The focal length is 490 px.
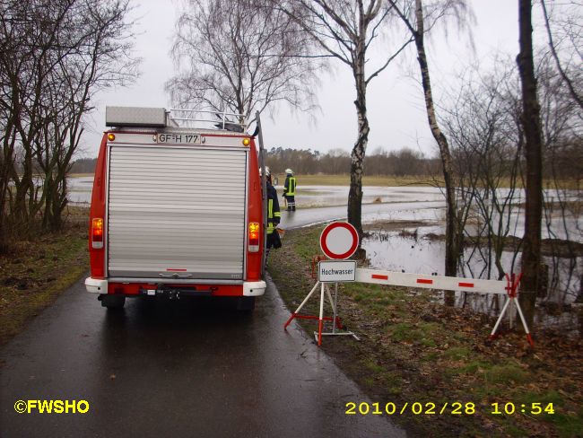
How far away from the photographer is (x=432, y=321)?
718 cm

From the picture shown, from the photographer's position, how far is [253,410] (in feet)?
13.5

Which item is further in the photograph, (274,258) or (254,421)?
(274,258)

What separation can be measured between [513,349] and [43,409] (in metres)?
4.96

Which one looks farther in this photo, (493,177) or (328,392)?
(493,177)

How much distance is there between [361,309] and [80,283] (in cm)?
519

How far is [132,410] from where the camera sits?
4.04 meters

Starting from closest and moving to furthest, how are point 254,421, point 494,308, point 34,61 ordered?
point 254,421 → point 494,308 → point 34,61

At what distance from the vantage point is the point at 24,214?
14047mm

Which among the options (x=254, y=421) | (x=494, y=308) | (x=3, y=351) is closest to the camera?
(x=254, y=421)

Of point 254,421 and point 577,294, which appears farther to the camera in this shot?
point 577,294

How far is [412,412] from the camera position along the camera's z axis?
13.8 ft

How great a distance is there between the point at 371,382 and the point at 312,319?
233 cm

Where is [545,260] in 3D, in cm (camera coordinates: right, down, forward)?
(627, 103, 1209)

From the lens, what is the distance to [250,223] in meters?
6.15

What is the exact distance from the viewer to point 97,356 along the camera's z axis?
17.4ft

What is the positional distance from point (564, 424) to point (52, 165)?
15.7 meters

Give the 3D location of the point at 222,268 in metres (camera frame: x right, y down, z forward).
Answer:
(-0.87, 0.63, 6.22)

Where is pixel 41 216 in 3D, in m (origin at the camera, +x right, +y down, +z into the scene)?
(-8.33, -0.07, 16.36)

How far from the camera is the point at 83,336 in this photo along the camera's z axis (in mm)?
5984

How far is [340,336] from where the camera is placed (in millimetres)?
6293

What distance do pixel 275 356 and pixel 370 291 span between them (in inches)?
155

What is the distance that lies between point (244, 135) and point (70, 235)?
11.7 meters
